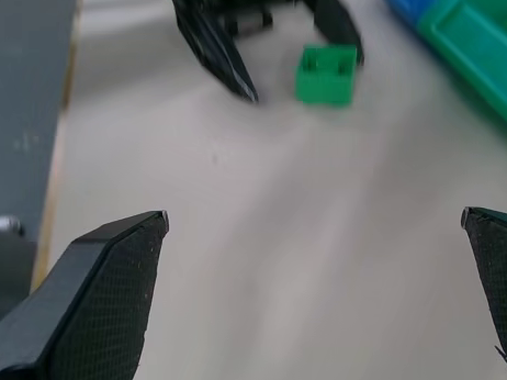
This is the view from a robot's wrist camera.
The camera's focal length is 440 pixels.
What's the minimum gripper opening that fits around the green block at (326, 73)? Answer: Edge to edge, the green block at (326, 73) spans 1.2 inches.
From this vantage point, how far off is the green block at (326, 73)? Answer: Along the camera's viewing axis, the green block at (326, 73) is 9.7 inches out.
